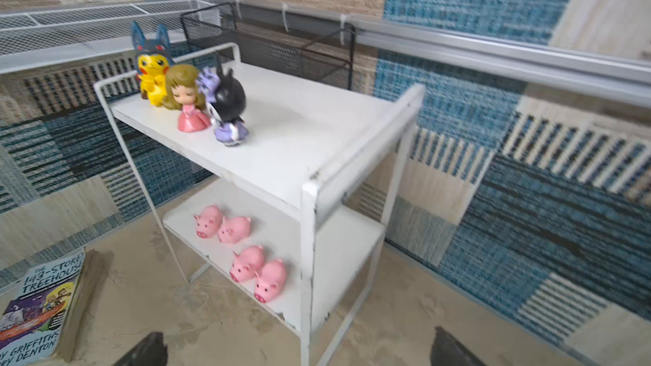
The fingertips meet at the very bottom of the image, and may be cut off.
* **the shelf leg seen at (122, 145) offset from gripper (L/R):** 21 cm left.
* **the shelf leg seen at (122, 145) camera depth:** 33 cm.
